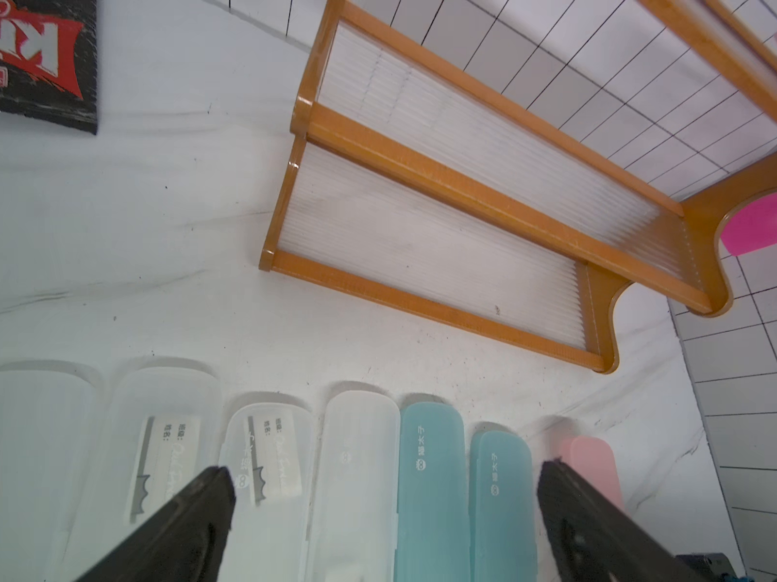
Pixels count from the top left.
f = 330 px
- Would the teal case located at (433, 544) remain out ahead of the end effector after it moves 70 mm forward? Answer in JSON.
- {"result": true}
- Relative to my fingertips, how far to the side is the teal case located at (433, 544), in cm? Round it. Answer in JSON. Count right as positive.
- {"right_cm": 6}
